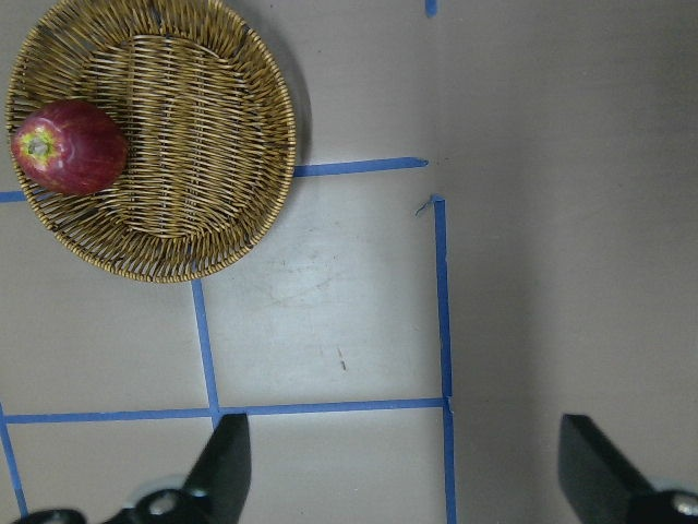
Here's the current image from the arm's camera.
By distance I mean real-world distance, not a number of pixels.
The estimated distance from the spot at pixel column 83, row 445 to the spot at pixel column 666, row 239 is 62.5 cm.
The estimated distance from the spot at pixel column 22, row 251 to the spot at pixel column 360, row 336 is 34.4 cm.
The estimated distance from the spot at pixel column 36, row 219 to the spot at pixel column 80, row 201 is 6.3 cm.
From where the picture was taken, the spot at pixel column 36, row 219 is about 49.3 cm away.
